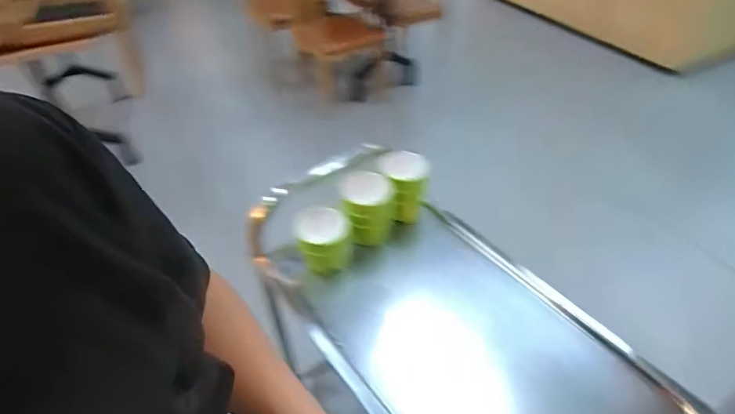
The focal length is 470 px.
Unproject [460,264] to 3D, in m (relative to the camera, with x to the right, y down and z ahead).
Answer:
(0.209, 0.130, 1.049)

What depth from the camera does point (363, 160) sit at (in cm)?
110.4

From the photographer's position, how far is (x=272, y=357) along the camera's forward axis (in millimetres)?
451

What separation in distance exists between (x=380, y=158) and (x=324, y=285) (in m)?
0.339

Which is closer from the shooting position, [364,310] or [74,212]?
[74,212]

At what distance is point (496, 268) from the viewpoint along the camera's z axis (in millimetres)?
1020

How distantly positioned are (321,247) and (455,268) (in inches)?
12.12

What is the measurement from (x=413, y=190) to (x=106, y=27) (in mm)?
2105

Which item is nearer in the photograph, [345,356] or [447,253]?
[345,356]

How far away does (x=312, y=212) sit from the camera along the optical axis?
40.49 inches

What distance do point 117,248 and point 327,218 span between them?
75.4cm

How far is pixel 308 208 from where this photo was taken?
103.5cm

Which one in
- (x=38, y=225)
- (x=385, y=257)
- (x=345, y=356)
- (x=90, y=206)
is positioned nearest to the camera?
(x=38, y=225)

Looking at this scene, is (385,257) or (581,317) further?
(385,257)

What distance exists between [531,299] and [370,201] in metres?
0.392

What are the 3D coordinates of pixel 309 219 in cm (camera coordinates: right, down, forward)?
(-12.8, 2.7, 102.4)

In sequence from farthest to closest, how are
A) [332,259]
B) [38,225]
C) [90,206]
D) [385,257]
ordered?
[385,257] > [332,259] > [90,206] > [38,225]

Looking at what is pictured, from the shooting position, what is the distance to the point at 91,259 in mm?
239

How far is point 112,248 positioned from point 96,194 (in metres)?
0.031

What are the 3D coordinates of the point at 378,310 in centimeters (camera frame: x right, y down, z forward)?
(2.4, 22.2, 100.3)

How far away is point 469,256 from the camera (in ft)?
3.454

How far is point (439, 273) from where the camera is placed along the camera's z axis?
3.457 feet

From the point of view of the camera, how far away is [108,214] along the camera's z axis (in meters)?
0.267
